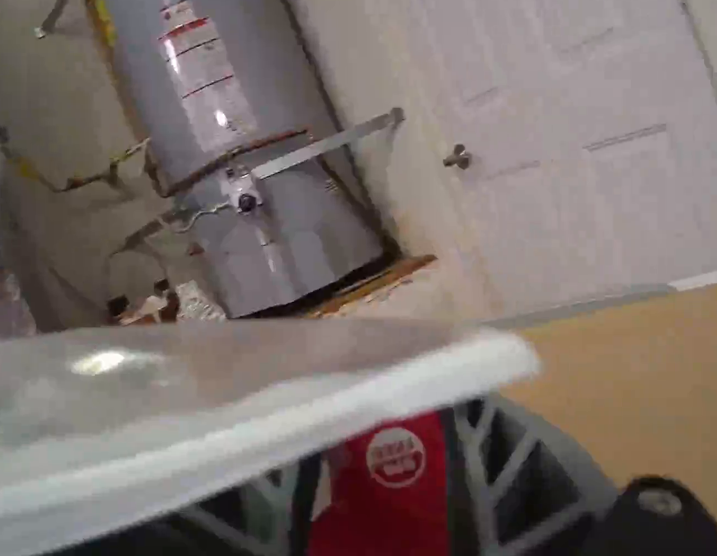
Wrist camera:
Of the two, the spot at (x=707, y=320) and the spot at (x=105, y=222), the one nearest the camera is the spot at (x=707, y=320).
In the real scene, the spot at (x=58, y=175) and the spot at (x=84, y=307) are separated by fifty-one centimetres, point to point.
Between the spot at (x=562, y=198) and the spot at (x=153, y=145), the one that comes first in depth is the spot at (x=562, y=198).
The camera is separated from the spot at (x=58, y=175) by one hundred ninety-four centimetres.
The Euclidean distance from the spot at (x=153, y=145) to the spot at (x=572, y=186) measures one hundred twenty-eight centimetres.
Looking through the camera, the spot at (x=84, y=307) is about one hundred ninety-one centimetres away.
